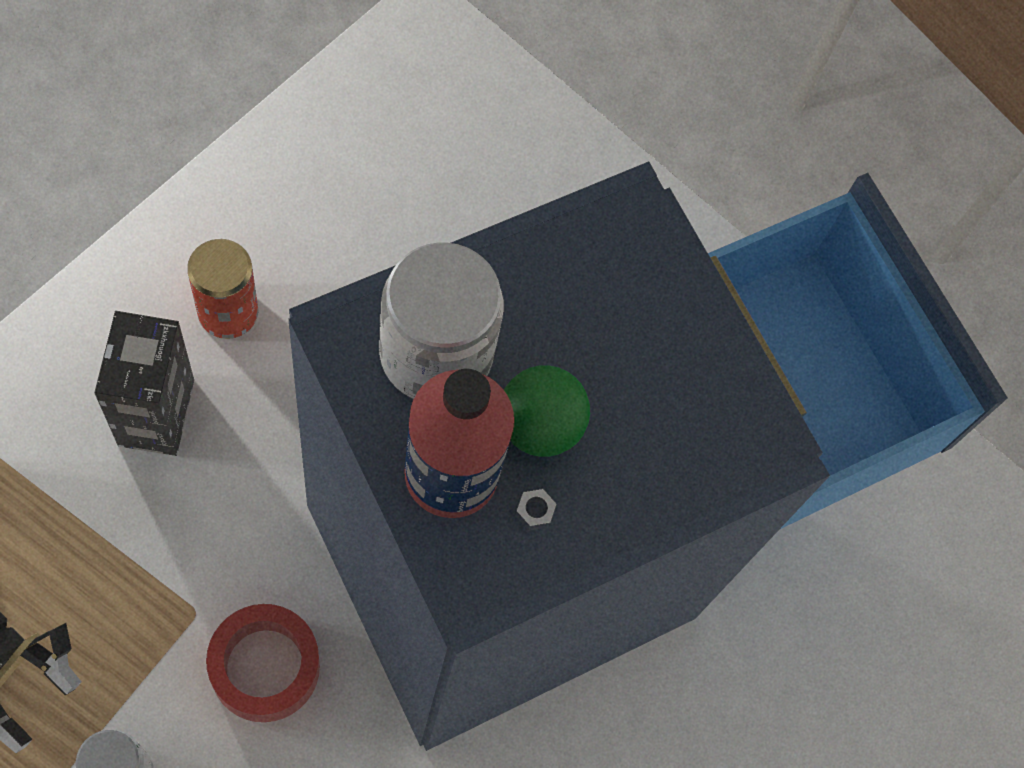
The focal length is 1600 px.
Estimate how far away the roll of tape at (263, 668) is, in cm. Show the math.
True size ~ 11.5 cm
Edge pixels: (263, 604), (263, 721)
Apparent size = 721 - 604 = 117 px
Distance from the camera = focal length * true size / apparent size = 1600 * 11.5 / 117 = 157.3 cm
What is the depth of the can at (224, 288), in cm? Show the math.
True size ~ 6.3 cm
Edge pixels: (193, 295), (254, 282)
Apparent size = sqrt((254 - 193)**2 + (295 - 282)**2) = 62 px
Distance from the camera = focal length * true size / apparent size = 1600 * 6.3 / 62 = 162.6 cm
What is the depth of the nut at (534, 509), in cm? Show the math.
True size ~ 3.2 cm
Edge pixels: (528, 530), (542, 489)
Apparent size = sqrt((542 - 528)**2 + (530 - 489)**2) = 43 px
Distance from the camera = focal length * true size / apparent size = 1600 * 3.2 / 43 = 119.1 cm
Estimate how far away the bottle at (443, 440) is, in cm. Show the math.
True size ~ 6.6 cm
Edge pixels: (408, 437), (507, 448)
Apparent size = sqrt((507 - 408)**2 + (448 - 437)**2) = 100 px
Distance from the camera = focal length * true size / apparent size = 1600 * 6.6 / 100 = 105.6 cm
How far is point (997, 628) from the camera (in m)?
1.709
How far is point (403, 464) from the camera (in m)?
1.178
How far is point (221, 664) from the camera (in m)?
1.573
